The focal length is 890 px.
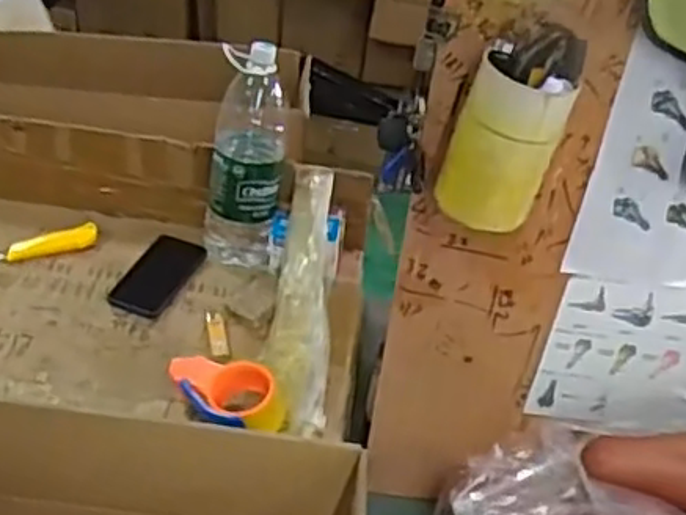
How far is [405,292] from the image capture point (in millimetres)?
916

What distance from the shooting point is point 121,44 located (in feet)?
6.562

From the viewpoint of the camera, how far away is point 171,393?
110.3 cm

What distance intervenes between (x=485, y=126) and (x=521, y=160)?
0.134ft

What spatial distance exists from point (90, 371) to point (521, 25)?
0.673 metres

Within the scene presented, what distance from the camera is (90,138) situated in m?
1.291

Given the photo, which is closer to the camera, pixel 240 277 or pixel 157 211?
pixel 240 277

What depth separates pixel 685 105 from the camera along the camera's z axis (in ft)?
2.547

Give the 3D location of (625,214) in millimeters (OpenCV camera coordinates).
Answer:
(265, -40, 844)

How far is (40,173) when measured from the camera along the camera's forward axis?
4.413 feet

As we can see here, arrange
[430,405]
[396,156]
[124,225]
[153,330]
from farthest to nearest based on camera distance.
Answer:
[124,225], [153,330], [430,405], [396,156]

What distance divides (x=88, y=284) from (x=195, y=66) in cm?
102.4

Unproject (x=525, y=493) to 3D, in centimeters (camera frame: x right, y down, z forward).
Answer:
(18.2, 23.7, 89.8)

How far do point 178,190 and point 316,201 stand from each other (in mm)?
238

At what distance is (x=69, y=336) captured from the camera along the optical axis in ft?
3.716

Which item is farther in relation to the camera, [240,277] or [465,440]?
[240,277]

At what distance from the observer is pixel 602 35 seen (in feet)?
2.457

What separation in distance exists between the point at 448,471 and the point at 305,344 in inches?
9.07

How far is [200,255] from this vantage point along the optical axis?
1.282 meters

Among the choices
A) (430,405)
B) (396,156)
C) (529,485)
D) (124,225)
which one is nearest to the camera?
(396,156)

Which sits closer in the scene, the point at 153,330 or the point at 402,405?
the point at 402,405

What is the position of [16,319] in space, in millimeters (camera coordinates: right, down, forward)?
(-423, 80, 1140)

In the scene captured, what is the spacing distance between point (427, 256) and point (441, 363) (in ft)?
0.480
